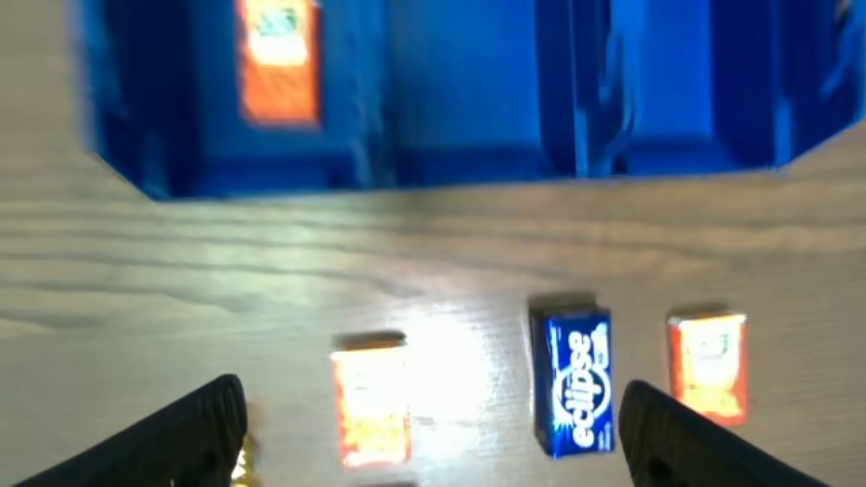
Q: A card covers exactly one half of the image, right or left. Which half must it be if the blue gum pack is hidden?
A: right
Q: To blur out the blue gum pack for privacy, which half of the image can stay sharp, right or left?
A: left
